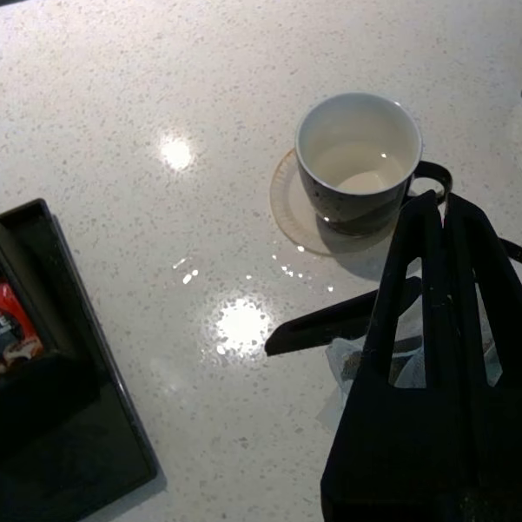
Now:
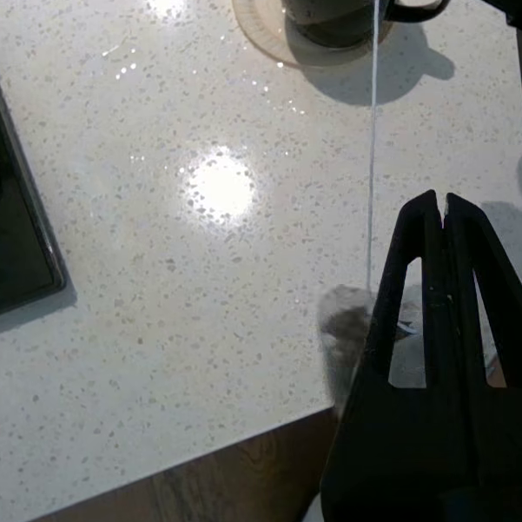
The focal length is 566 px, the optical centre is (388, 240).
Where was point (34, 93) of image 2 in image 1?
[119, 307]
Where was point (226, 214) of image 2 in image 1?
[285, 390]
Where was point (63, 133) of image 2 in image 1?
[145, 338]
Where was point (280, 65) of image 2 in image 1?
[316, 256]
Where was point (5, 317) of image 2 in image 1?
[108, 508]
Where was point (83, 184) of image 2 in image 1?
[165, 380]
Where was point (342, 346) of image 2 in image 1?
hidden
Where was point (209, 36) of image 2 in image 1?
[256, 239]
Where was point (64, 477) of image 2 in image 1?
out of view
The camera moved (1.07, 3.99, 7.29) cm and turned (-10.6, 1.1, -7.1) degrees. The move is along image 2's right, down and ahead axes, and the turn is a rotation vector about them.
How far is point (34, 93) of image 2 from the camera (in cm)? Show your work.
Match in image 1: (119, 307)
Lens distortion: small
With the camera's turn undone = (119, 307) rotated by (10.6, -1.1, 7.1) degrees = (106, 168)
Shift in y = 168 - 93 = 75 px
Pixels from centre = 168 - 240 = -72 px
Depth = (focal length * move down - pixels from centre * move ahead) / shift = (566 * 3.99 - (-72) * 7.29) / 75 = (2258.34 - (-524.88)) / 75 = 2783.22 / 75 = 37.1 cm
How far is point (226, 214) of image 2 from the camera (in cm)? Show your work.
Match in image 1: (285, 390)
Lens distortion: small
With the camera's turn undone = (285, 390) rotated by (10.6, -1.1, 7.1) degrees = (266, 269)
Shift in y = 269 - 214 = 55 px
Pixels from centre = 269 - 240 = 29 px
Depth = (focal length * move down - pixels from centre * move ahead) / shift = (566 * 3.99 - 29 * 7.29) / 55 = (2258.34 - 211.41) / 55 = 2046.93 / 55 = 37.2 cm
